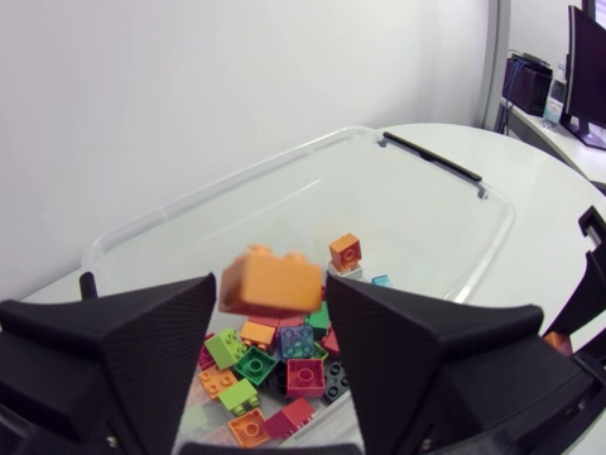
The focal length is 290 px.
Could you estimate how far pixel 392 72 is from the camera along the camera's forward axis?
2.145ft

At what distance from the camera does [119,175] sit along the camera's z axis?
14.08 inches

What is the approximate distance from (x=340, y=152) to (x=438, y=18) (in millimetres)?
840

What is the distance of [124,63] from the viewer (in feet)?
0.917

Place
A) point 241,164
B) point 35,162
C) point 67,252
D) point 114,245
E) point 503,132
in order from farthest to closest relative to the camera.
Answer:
point 503,132
point 241,164
point 67,252
point 35,162
point 114,245

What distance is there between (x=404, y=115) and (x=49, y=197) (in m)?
0.892

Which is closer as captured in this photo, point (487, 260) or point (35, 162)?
point (487, 260)

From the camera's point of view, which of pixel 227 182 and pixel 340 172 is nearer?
pixel 227 182

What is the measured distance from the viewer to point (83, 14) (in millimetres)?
199

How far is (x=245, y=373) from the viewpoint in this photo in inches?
9.78

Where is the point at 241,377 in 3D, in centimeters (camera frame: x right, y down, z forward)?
(-5.5, 14.6, 24.5)

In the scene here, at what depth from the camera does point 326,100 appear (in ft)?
1.838

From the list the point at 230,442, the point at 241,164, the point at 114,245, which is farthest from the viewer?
the point at 241,164

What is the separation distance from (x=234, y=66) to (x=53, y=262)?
44.3 cm

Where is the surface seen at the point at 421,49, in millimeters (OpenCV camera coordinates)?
(375, -520, 692)

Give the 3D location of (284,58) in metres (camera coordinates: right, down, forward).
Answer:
(-0.026, -0.298, 0.445)

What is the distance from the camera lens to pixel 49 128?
0.248 meters

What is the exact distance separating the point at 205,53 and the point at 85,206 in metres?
0.297

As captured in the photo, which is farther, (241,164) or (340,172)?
(241,164)

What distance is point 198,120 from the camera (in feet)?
1.331

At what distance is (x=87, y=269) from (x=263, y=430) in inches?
7.55

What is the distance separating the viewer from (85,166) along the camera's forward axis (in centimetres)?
31.3

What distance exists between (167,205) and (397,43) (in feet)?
2.361
